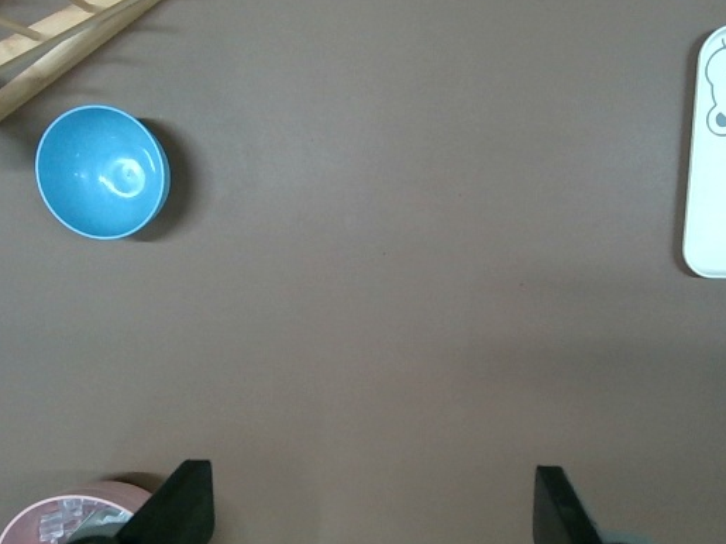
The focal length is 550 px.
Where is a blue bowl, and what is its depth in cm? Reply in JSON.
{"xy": [102, 168], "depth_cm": 58.7}
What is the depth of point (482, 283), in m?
0.617
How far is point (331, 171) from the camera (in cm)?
60.2
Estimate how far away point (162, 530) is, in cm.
11.9
